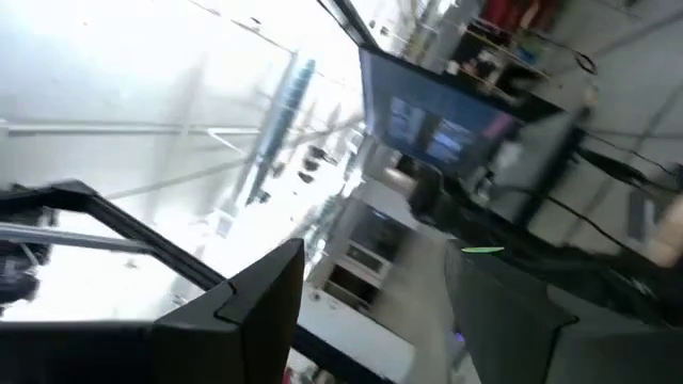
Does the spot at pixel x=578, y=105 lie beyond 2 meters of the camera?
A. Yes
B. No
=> A
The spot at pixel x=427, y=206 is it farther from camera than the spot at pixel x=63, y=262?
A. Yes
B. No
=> B
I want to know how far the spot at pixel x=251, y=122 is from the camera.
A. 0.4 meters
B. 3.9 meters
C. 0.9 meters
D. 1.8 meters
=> B
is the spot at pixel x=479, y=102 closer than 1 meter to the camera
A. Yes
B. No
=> A
